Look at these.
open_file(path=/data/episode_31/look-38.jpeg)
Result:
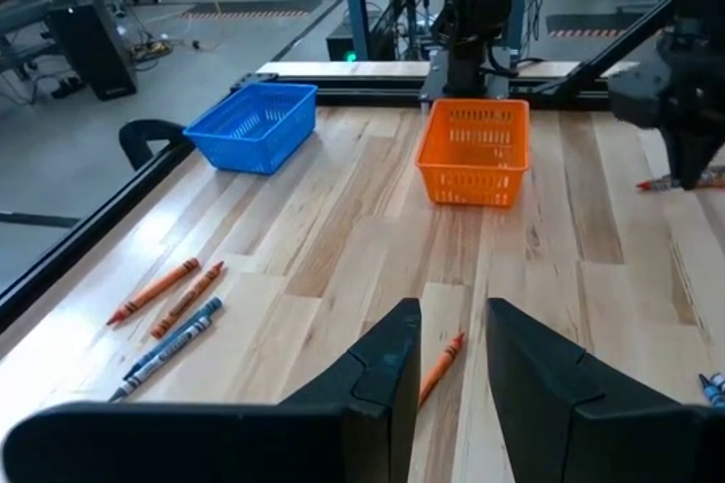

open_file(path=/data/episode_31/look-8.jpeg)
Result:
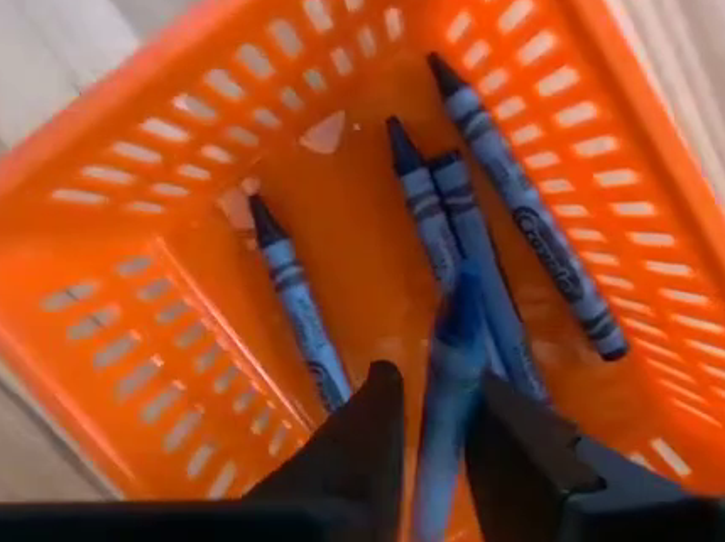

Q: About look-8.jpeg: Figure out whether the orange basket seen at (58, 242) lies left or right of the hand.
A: left
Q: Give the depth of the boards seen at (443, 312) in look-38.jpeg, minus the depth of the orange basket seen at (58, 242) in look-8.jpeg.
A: 25.7 cm
